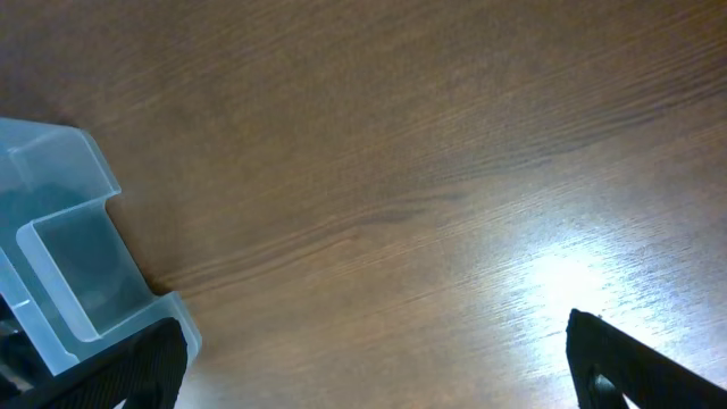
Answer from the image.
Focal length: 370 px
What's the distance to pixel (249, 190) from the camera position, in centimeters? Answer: Its depth is about 32.4 centimeters.
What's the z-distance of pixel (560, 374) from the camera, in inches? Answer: Its depth is about 13.3 inches.
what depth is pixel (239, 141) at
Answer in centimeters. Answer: The depth is 31.6 centimeters.
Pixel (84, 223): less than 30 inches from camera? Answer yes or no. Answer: Yes
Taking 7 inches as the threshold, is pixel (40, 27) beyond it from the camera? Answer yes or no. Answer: Yes
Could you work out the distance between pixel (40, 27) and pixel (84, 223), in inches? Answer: Close to 6.7 inches.
